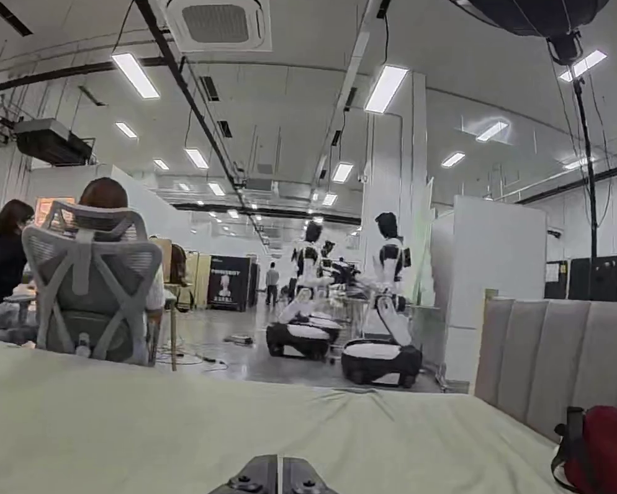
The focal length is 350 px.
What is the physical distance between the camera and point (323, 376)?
3.069 m

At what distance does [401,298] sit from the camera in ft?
10.276

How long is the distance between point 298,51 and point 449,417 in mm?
6280

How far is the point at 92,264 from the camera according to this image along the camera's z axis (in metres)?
1.006

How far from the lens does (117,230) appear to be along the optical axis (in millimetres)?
1048

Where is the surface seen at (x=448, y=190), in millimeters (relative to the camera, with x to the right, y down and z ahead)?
(2982, -1264, 7220)

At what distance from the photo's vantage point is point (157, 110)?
667.5 cm

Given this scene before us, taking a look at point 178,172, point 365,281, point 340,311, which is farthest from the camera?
point 178,172

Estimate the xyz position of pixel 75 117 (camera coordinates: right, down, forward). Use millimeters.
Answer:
(-4787, -2931, 6143)

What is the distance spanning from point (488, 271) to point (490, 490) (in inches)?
113.13

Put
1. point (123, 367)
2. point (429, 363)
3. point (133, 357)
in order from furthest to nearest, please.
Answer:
point (429, 363) → point (133, 357) → point (123, 367)

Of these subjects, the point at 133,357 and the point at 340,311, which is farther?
the point at 340,311

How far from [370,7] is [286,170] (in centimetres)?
530.1

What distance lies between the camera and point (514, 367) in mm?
878

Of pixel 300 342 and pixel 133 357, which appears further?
pixel 300 342

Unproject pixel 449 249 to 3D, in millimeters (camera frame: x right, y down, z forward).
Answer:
(1369, -3, 3297)

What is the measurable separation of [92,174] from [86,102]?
5.358 ft

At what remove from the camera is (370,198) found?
6263 mm

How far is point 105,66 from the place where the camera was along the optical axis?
4.177 m

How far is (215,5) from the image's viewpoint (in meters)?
2.723

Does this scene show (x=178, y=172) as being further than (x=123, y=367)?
Yes

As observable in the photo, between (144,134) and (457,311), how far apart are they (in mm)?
7365

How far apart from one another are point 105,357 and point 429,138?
23.007 ft
